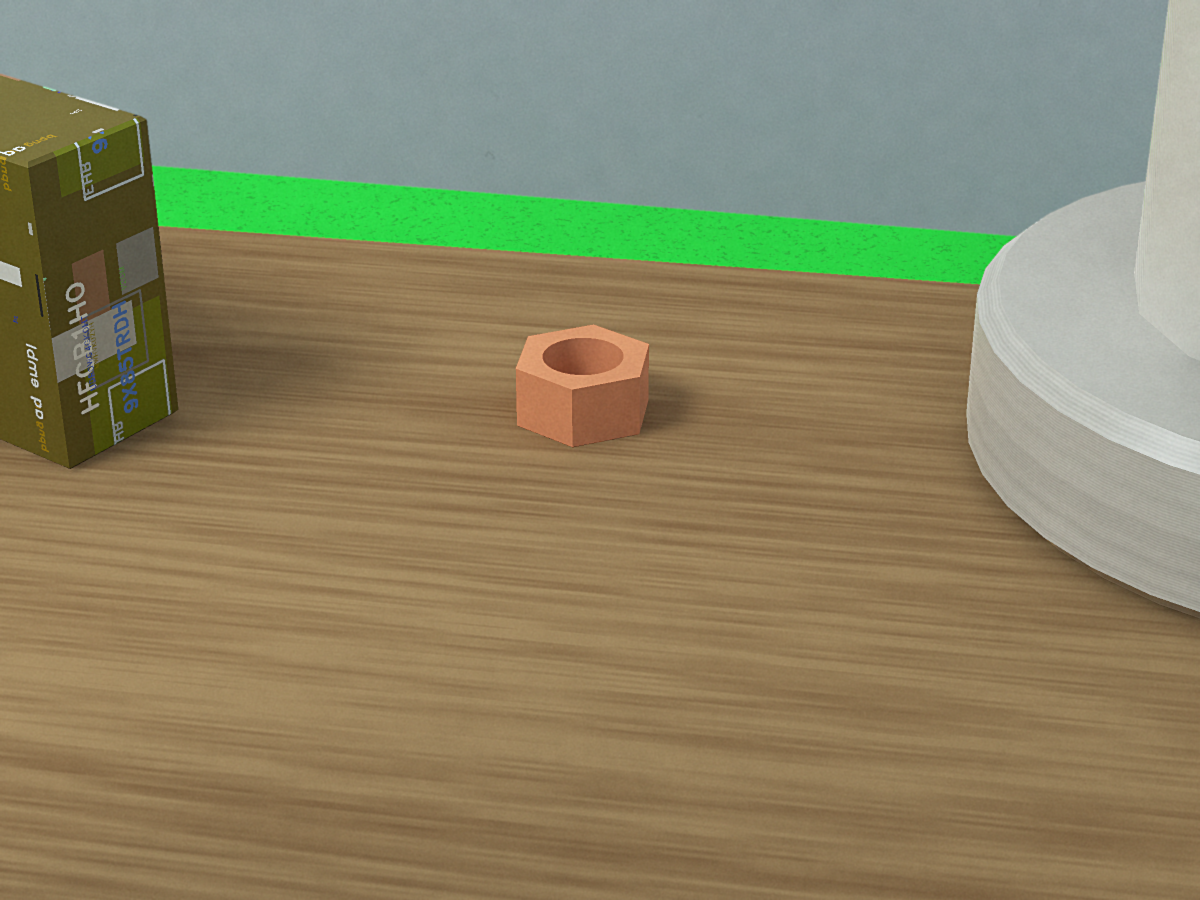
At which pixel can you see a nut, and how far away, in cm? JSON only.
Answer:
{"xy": [582, 385], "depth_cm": 45.3}

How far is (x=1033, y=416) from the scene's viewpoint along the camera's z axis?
415 mm

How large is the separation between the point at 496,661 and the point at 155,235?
12.2 centimetres

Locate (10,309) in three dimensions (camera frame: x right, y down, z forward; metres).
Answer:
(-0.116, -0.028, 0.440)

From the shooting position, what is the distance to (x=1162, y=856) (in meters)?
0.347

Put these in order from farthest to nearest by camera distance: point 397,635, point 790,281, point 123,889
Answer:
1. point 790,281
2. point 397,635
3. point 123,889

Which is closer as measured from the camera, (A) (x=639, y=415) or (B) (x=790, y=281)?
(A) (x=639, y=415)

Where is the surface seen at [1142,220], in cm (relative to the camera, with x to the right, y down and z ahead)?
(10.6, -4.5, 44.0)

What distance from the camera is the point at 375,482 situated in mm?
446

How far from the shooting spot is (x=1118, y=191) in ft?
1.589

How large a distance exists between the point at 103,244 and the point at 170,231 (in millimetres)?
114

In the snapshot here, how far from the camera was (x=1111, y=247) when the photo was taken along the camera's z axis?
459 millimetres

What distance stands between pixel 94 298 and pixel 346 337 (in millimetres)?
74

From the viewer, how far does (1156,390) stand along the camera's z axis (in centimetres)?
40.5

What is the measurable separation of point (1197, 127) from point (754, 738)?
137 millimetres

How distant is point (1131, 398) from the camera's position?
0.403m

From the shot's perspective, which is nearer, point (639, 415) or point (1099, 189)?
point (639, 415)

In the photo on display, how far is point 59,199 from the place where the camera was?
42.6 cm
